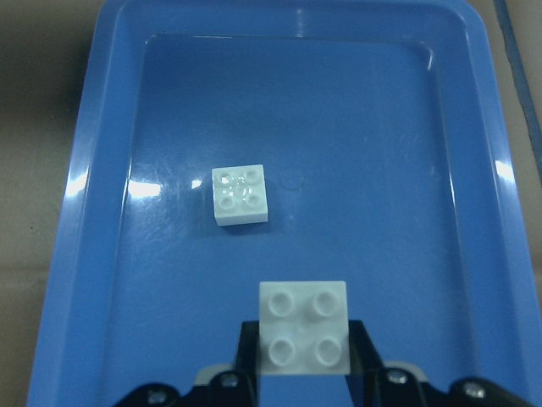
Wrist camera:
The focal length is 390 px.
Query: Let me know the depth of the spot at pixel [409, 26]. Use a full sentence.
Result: From the lens, the spot at pixel [409, 26] is about 0.289 m away.
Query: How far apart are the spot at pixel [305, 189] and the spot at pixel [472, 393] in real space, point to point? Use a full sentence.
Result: Going straight from the spot at pixel [305, 189] to the spot at pixel [472, 393] covers 0.170 m.
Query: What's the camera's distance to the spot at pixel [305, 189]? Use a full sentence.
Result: From where the picture was taken, the spot at pixel [305, 189] is about 0.259 m away.
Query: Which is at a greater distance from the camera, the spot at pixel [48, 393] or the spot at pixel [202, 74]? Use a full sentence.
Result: Of the spot at pixel [48, 393] and the spot at pixel [202, 74], the more remote from the camera is the spot at pixel [202, 74].
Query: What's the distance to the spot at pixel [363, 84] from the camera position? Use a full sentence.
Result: From the lens, the spot at pixel [363, 84] is about 0.286 m away.
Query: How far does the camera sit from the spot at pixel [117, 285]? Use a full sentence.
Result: Measured from the camera, the spot at pixel [117, 285] is 0.236 m away.
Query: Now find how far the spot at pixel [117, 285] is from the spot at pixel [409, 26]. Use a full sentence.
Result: distance from the spot at pixel [409, 26] to the spot at pixel [117, 285] is roughly 0.270 m
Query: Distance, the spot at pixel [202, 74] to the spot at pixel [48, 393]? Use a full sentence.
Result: The straight-line distance between the spot at pixel [202, 74] and the spot at pixel [48, 393] is 0.218 m.
